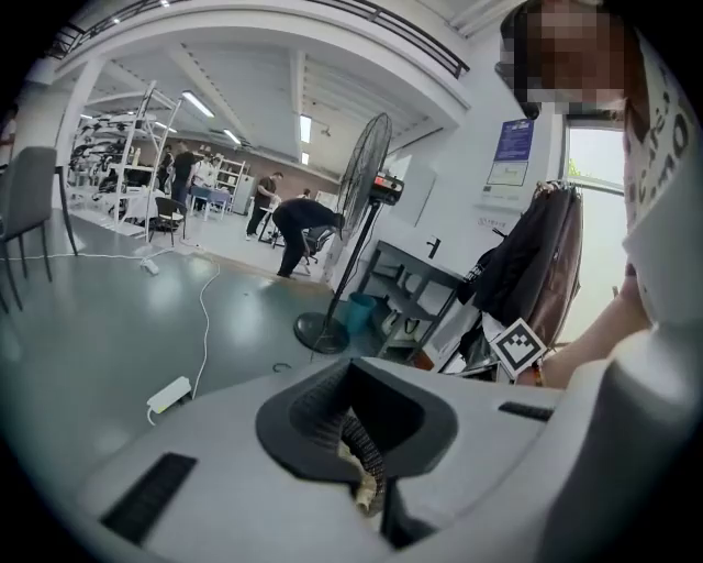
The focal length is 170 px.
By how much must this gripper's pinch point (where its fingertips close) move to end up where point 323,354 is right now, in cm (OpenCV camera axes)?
(-16.7, 41.8, 82.8)

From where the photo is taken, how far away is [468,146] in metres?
1.126

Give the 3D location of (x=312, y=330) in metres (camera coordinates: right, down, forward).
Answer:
(-0.250, 0.361, 1.065)

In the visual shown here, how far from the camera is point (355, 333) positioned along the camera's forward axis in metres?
1.255

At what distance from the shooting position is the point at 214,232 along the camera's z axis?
105.62 inches

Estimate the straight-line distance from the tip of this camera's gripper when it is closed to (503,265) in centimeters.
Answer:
74.4

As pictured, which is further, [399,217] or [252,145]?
[252,145]

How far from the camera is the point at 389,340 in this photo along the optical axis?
1007 mm

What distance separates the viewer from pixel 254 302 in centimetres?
110.6

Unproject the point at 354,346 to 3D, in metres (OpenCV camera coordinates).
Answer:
(0.031, 0.500, 1.122)

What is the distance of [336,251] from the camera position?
6.659 ft

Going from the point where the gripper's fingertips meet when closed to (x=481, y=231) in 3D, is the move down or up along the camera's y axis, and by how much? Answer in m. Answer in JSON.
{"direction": "up", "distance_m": 0.371}

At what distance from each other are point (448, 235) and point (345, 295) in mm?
1102

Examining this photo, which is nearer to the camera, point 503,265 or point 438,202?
point 503,265

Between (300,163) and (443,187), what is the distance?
478.9cm

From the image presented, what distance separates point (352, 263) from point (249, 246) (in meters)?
2.621

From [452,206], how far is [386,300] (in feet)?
3.659

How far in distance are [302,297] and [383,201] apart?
1.049m

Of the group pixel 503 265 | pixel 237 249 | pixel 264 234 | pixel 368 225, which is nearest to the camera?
pixel 503 265

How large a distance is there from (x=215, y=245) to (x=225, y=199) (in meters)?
2.284

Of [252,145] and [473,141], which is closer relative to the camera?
[473,141]

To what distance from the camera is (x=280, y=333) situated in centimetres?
94.9

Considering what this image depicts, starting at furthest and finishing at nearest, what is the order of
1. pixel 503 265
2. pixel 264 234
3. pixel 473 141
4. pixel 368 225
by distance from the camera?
pixel 264 234
pixel 473 141
pixel 368 225
pixel 503 265

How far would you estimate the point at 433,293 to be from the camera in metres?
1.176

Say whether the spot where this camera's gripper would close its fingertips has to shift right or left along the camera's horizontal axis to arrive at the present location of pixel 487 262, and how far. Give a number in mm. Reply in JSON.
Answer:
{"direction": "right", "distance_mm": 741}

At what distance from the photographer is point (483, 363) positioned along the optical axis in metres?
0.703

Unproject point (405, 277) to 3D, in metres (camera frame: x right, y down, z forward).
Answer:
(0.455, 0.009, 1.306)
